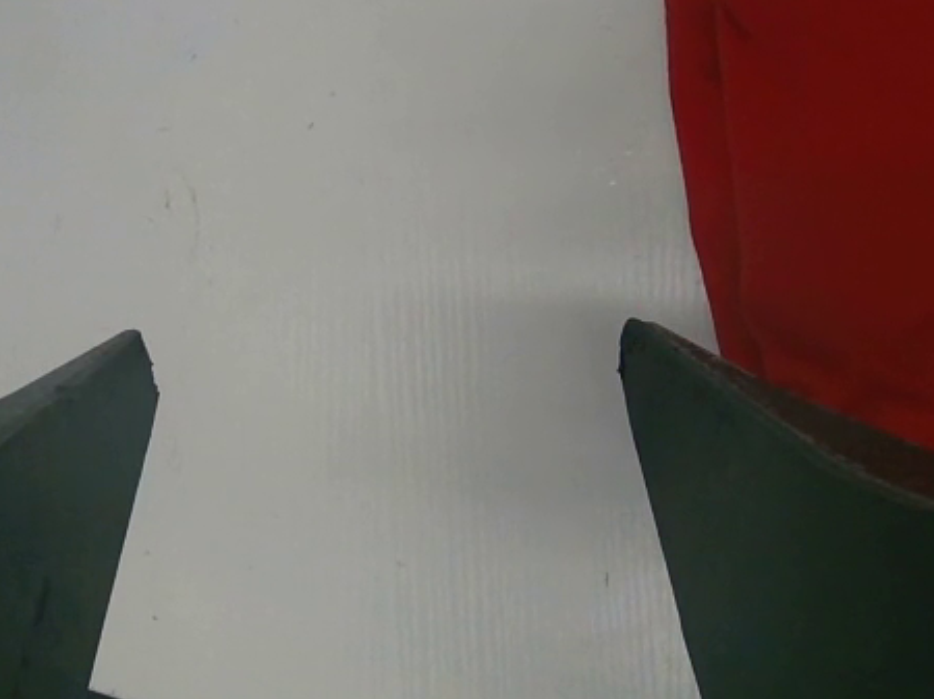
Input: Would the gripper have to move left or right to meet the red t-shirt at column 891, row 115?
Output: Right
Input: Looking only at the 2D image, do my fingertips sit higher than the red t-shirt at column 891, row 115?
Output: No
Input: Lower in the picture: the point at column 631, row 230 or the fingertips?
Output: The fingertips
